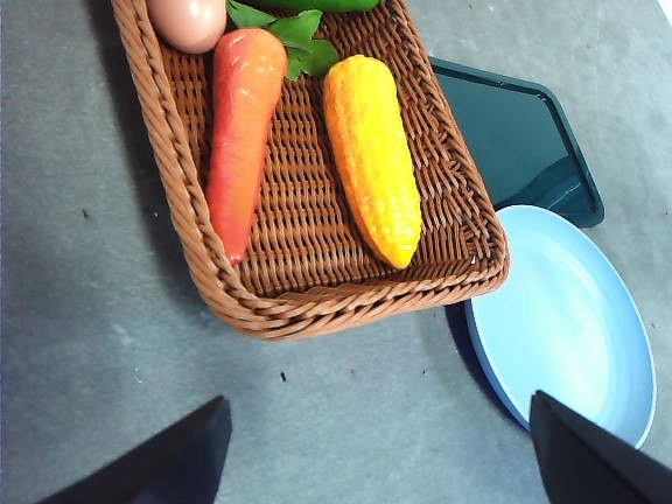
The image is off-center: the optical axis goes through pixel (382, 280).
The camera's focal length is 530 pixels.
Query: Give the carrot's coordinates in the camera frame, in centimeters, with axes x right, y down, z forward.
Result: (-7.2, -11.9, 29.0)
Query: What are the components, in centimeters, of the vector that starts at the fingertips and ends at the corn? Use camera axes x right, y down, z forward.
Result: (-1.3, -13.6, 19.8)
